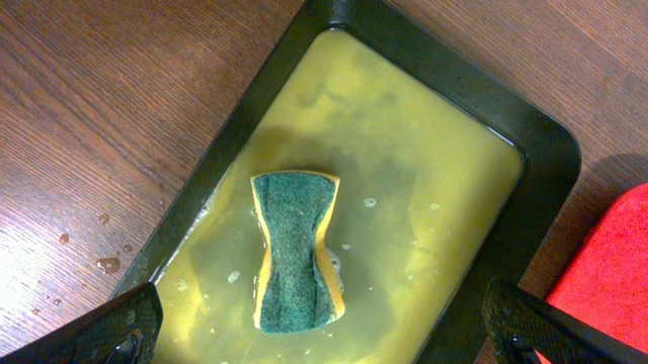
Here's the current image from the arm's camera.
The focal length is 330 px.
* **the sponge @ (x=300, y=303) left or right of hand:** Left
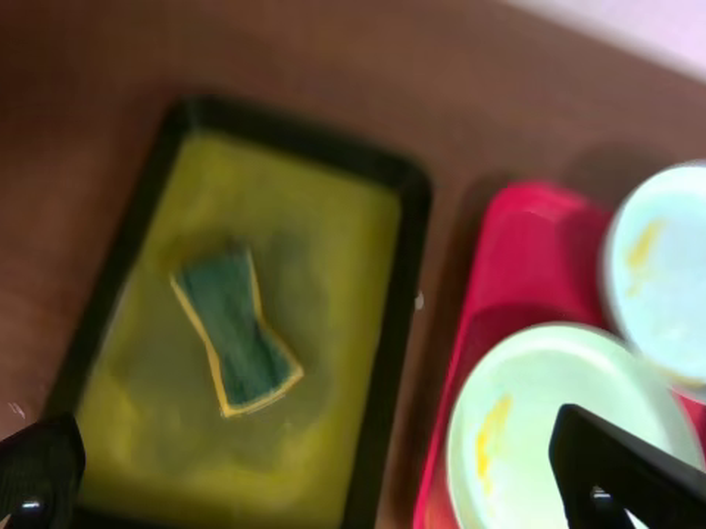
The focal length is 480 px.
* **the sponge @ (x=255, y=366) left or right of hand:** Left
